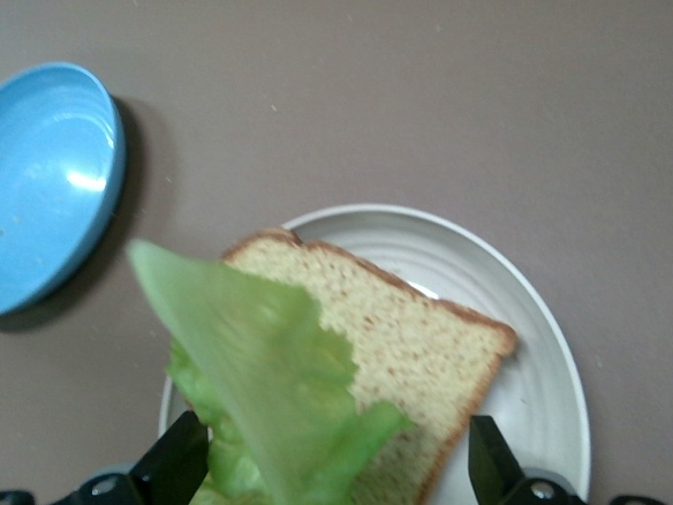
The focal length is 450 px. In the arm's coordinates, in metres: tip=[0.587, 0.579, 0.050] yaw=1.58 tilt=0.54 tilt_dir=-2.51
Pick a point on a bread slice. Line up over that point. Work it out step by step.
Bread slice: pixel (429, 353)
Going straight down, the gripper lands at: (342, 424)
Gap right in the image ≈ 0.027 m
Gap up in the image ≈ 0.028 m
Image right, in the arm's axes = (cos(yaw), sin(yaw)) = (cos(1.58), sin(1.58)) = (-0.009, 1.000)
Image up, in the arm's axes = (-sin(yaw), cos(yaw)) = (-1.000, -0.009)
Move = gap right × image right + gap up × image up = 0.027 × (-0.009, 1.000) + 0.028 × (-1.000, -0.009) = (-0.028, 0.027) m
Target = tip + move = (0.587, 0.579) + (-0.028, 0.027) = (0.559, 0.606) m
Distance to move = √((-0.028)² + 0.027²) = 0.039 m
Already lined up (within 0.02 m)? 0.039 ≥ 0.02, so no
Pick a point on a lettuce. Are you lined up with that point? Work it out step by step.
Lettuce: pixel (265, 376)
Going straight down, the gripper lands at: (342, 424)
Gap right in the image ≈ -0.005 m
Gap up in the image ≈ 0.015 m
Image right, in the arm's axes = (cos(yaw), sin(yaw)) = (cos(1.58), sin(1.58)) = (-0.009, 1.000)
Image up, in the arm's axes = (-sin(yaw), cos(yaw)) = (-1.000, -0.009)
Move = gap right × image right + gap up × image up = -0.005 × (-0.009, 1.000) + 0.015 × (-1.000, -0.009) = (-0.015, -0.005) m
Target = tip + move = (0.587, 0.579) + (-0.015, -0.005) = (0.572, 0.574) m
Distance to move = √((-0.015)² + (-0.005)²) = 0.016 m
Lined up (within 0.02 m)? 0.016 < 0.02, so yes
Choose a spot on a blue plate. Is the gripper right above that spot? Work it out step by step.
Blue plate: pixel (62, 142)
Going straight down, the gripper lands at: (342, 424)
Gap right in the image ≈ -0.256 m
Gap up in the image ≈ 0.207 m
Image right, in the arm's axes = (cos(yaw), sin(yaw)) = (cos(1.58), sin(1.58)) = (-0.009, 1.000)
Image up, in the arm's axes = (-sin(yaw), cos(yaw)) = (-1.000, -0.009)
Move = gap right × image right + gap up × image up = -0.256 × (-0.009, 1.000) + 0.207 × (-1.000, -0.009) = (-0.205, -0.258) m
Target = tip + move = (0.587, 0.579) + (-0.205, -0.258) = (0.382, 0.321) m
Distance to move = √((-0.205)² + (-0.258)²) = 0.330 m
Lined up (within 0.02 m)? 0.330 ≥ 0.02, so no
